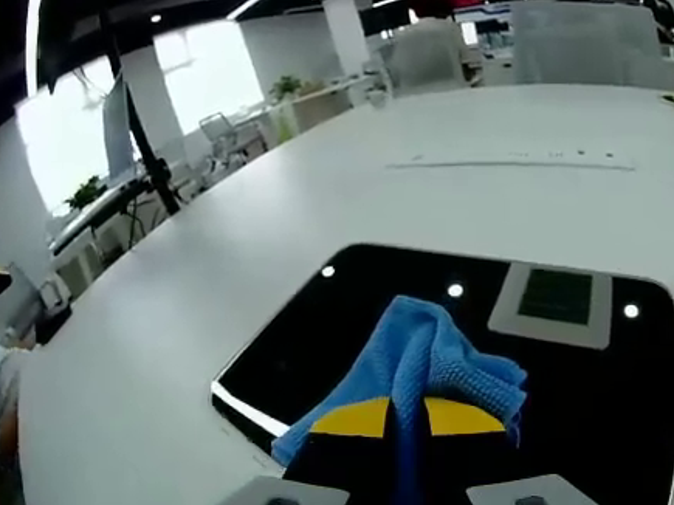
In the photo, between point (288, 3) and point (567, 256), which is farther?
point (288, 3)

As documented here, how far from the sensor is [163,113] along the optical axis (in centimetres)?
394.7

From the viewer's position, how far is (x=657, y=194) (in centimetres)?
17.0

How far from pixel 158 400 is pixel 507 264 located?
0.818ft

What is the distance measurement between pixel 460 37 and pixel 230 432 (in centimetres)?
202.5

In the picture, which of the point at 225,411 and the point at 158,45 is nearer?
the point at 225,411

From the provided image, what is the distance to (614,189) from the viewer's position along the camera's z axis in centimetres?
19.9

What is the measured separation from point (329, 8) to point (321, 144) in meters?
6.19

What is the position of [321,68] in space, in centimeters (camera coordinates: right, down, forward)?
(-41.3, -350.3, 557.4)

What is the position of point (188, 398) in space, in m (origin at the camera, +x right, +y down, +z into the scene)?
(-0.100, 0.093, 0.182)

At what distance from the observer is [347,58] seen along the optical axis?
5.37 m

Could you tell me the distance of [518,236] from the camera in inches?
7.89

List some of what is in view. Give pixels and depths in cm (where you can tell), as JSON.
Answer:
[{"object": "blue cleaning cloth", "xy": [419, 357], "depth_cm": 11.6}, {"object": "dark mirror", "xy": [340, 322]}]

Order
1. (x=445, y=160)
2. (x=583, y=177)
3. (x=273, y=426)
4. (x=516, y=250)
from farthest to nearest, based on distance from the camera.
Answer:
(x=445, y=160)
(x=583, y=177)
(x=516, y=250)
(x=273, y=426)

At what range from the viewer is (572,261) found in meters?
0.16

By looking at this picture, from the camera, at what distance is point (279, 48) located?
4943mm

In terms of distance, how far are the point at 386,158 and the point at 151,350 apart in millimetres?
366

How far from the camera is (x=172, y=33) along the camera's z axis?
3706 mm
